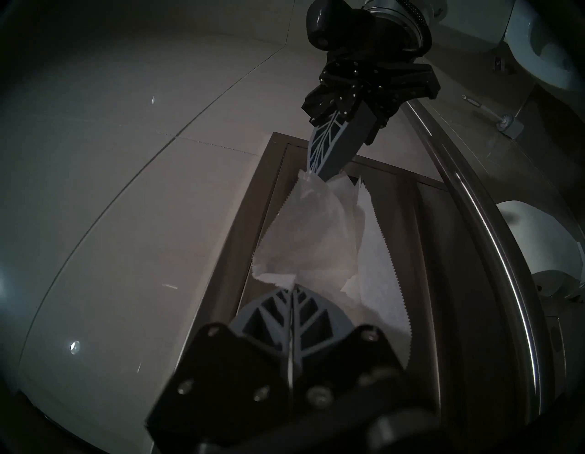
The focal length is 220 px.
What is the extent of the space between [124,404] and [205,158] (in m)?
0.25

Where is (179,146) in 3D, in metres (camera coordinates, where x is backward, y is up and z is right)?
(-0.266, 0.103, -0.143)

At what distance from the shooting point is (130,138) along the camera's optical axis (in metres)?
0.26

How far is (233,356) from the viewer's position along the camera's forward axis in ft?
0.21

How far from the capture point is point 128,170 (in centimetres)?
22.2

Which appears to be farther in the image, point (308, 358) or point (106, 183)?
point (106, 183)

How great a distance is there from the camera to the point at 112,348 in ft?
0.40

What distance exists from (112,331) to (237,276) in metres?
0.09

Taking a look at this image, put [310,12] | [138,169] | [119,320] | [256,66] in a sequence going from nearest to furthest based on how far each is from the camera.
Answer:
[119,320], [310,12], [138,169], [256,66]

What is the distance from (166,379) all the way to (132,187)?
18.2 centimetres

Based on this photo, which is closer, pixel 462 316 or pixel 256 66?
pixel 462 316

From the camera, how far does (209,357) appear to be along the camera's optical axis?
0.07 m

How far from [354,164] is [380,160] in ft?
0.22

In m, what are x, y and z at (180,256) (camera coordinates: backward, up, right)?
(-0.175, -0.023, -0.090)

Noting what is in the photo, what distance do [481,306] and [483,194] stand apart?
0.12 m

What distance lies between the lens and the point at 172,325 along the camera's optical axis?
141 mm

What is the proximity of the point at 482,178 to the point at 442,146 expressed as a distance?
0.23 m

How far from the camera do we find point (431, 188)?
12.47 inches

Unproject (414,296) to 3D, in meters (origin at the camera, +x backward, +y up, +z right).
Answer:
(-0.194, -0.063, 0.112)

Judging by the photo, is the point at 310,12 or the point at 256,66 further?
the point at 256,66

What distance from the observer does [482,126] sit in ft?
2.61

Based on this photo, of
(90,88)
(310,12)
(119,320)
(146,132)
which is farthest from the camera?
(90,88)

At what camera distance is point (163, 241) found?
0.18 metres
